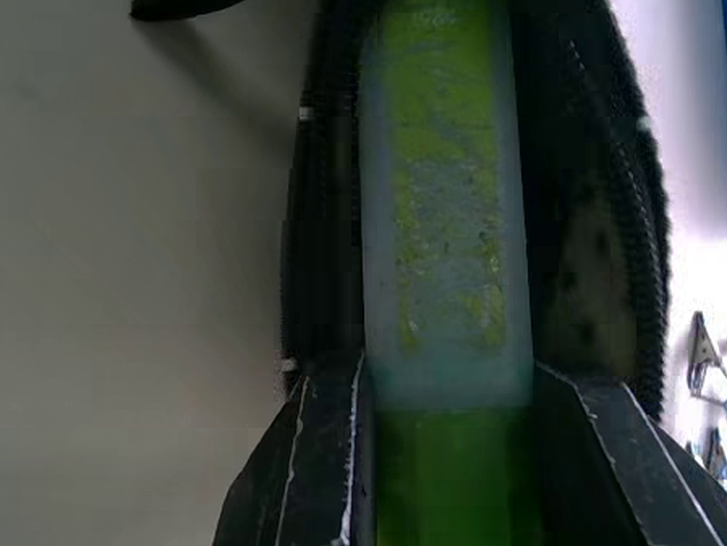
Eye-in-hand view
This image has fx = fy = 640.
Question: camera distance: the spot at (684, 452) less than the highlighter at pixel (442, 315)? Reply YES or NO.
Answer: YES

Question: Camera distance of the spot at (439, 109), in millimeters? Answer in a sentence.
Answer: The distance between the lens and the spot at (439, 109) is 89 mm.

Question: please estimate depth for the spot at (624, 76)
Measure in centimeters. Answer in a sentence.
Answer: The camera sees the spot at (624, 76) at a depth of 9.2 cm.

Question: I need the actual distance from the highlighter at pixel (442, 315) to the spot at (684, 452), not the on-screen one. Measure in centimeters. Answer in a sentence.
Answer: The straight-line distance between the highlighter at pixel (442, 315) and the spot at (684, 452) is 3.3 cm.

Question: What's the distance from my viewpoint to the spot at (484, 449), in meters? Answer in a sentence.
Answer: Relative to the camera, the spot at (484, 449) sits at a depth of 0.081 m.

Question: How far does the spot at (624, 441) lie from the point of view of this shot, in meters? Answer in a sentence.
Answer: From where the picture was taken, the spot at (624, 441) is about 0.066 m away.

